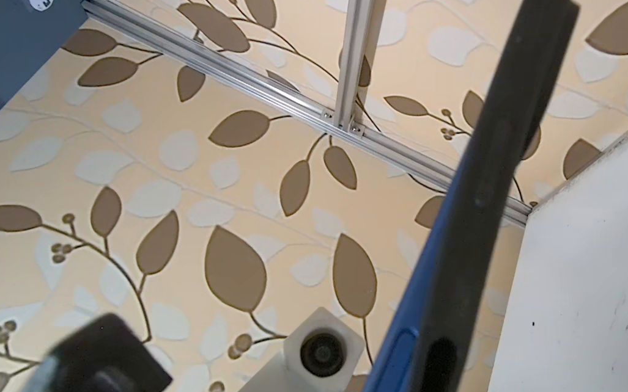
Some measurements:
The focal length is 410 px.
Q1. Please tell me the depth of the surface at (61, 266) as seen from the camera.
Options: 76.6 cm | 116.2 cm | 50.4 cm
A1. 76.6 cm

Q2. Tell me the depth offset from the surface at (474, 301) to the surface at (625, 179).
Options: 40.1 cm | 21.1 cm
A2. 40.1 cm

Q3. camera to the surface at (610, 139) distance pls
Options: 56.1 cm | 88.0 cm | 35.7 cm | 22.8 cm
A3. 56.1 cm

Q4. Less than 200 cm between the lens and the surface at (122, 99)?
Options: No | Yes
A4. Yes

